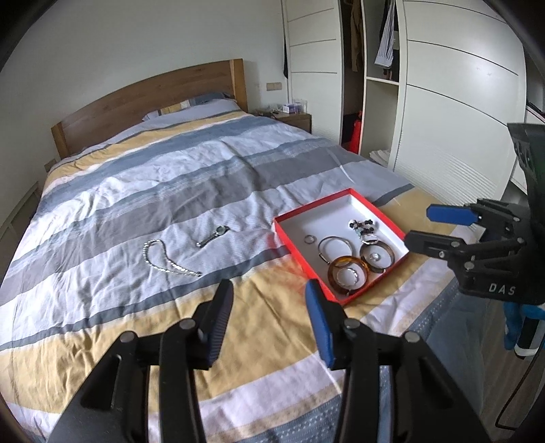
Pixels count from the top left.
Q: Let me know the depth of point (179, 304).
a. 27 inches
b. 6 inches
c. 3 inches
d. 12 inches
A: d.
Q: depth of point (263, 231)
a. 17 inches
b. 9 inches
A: a.
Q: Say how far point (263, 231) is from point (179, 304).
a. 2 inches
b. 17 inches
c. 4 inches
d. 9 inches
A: d.
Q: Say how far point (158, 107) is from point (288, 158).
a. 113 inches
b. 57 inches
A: b.
